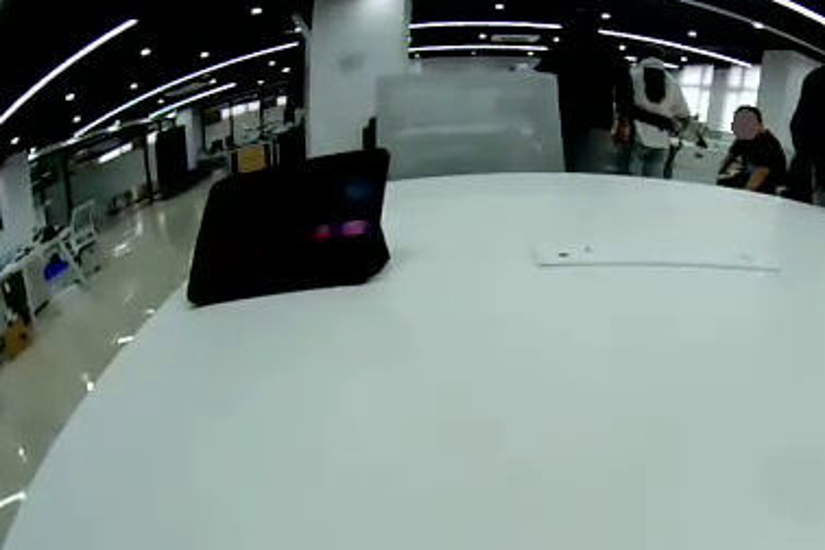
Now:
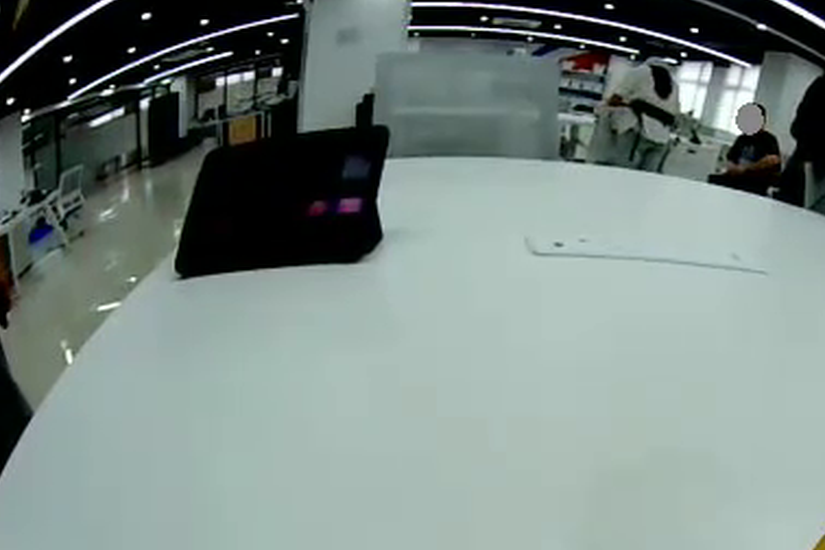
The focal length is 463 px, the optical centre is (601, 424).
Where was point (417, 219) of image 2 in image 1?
[424, 237]
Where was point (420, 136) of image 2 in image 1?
[427, 156]
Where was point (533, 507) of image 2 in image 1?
[541, 513]
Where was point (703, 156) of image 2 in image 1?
[710, 158]
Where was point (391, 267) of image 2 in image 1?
[400, 285]
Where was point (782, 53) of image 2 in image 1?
[781, 51]
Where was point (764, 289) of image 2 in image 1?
[775, 286]
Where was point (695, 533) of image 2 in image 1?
[707, 534]
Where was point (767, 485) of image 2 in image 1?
[781, 482]
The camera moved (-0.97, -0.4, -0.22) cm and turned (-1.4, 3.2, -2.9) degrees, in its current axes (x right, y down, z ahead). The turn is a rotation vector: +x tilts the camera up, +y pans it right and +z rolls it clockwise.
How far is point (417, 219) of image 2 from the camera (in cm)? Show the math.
Match in image 1: (424, 237)
Lens distortion: too large to triangulate
Depth by eye ≈ 47.9 cm
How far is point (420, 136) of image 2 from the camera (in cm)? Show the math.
Match in image 1: (427, 156)
Lens distortion: too large to triangulate
Depth by eye ≈ 88.3 cm
